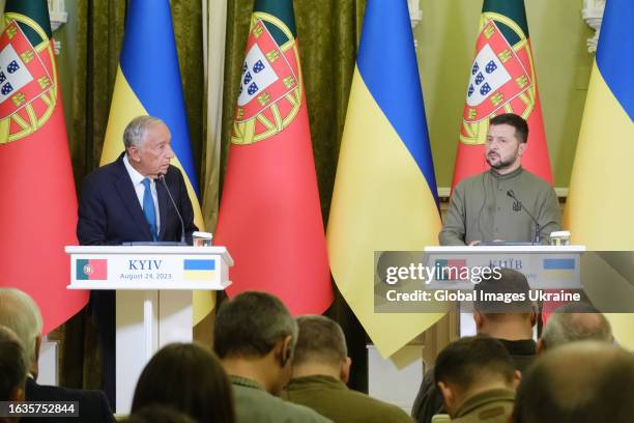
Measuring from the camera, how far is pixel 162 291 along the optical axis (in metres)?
10.2

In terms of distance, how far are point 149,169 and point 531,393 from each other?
710 cm

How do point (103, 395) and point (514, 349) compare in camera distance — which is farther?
point (514, 349)

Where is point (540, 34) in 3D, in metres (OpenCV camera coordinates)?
(1.40, -1.11, 14.41)

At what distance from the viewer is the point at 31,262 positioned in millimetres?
12312

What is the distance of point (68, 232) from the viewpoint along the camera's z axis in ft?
41.3

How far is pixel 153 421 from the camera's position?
337cm

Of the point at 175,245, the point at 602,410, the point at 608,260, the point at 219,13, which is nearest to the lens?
the point at 602,410

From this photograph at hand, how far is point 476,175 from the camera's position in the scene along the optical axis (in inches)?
460

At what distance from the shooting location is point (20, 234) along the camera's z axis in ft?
40.6

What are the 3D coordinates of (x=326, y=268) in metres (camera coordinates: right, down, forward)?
(0.05, 0.31, 12.73)

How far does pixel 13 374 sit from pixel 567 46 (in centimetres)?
1005

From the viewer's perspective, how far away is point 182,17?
14.2 m

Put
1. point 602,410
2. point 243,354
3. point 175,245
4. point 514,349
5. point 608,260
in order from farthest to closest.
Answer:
point 608,260 → point 175,245 → point 514,349 → point 243,354 → point 602,410

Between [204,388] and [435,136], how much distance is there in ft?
34.3

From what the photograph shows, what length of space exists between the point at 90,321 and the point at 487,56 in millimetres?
3033

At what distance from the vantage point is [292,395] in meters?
6.22

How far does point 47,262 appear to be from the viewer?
1235 centimetres

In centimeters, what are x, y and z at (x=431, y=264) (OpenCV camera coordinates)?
(51, 24, 1019)

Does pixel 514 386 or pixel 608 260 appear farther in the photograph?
pixel 608 260

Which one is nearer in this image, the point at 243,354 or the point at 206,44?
the point at 243,354

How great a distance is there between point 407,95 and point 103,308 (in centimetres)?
283

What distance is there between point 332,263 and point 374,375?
83cm
